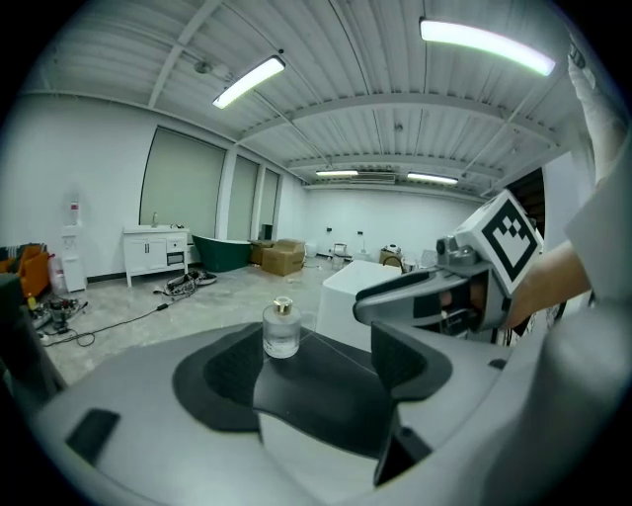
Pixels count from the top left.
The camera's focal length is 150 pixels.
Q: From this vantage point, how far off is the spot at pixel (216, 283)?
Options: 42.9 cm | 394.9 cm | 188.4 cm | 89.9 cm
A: 188.4 cm
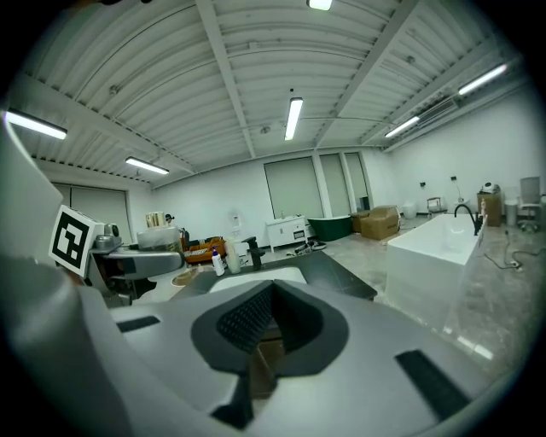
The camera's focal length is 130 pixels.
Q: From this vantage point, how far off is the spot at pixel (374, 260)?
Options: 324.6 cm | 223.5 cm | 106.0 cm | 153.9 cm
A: 153.9 cm
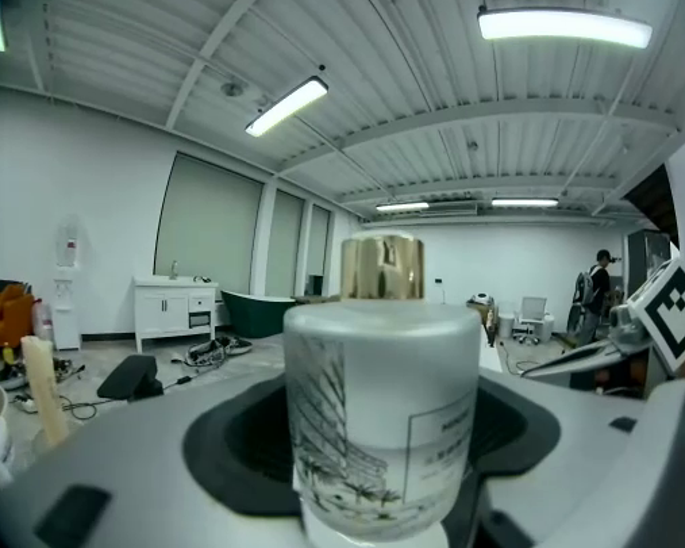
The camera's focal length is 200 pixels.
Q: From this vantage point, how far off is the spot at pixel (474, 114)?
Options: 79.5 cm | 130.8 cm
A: 130.8 cm
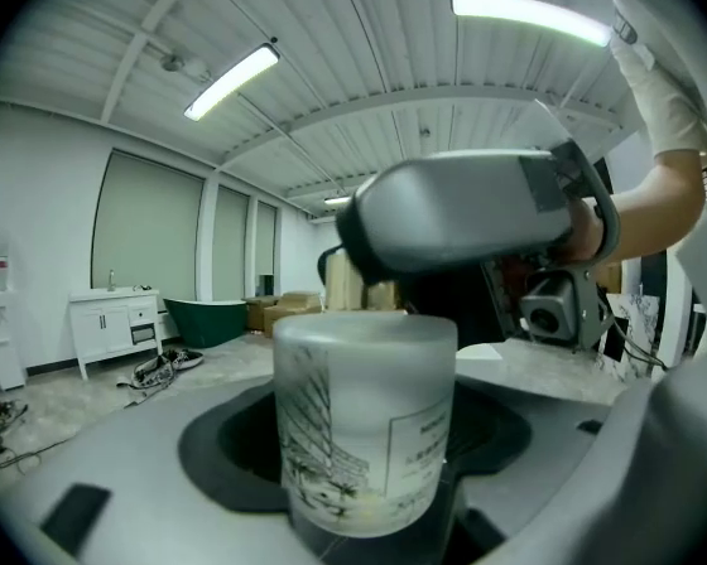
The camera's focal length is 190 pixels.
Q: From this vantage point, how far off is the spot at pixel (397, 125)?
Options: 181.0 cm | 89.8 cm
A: 181.0 cm
